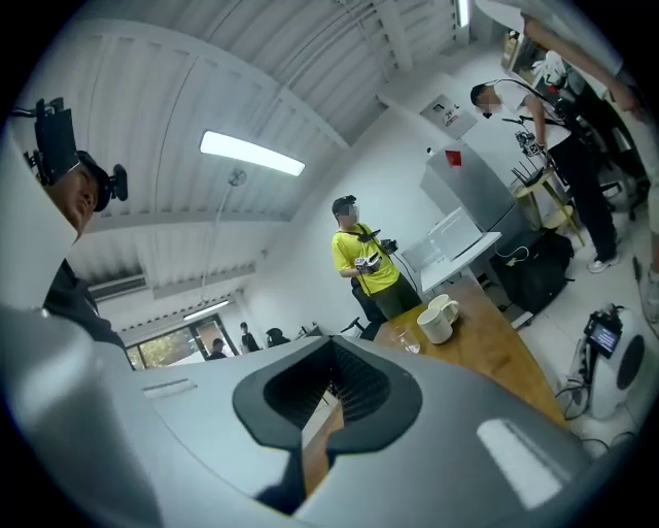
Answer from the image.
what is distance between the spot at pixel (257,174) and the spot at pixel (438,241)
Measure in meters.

about 2.21 m

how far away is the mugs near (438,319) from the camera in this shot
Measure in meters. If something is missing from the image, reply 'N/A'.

about 0.41 m

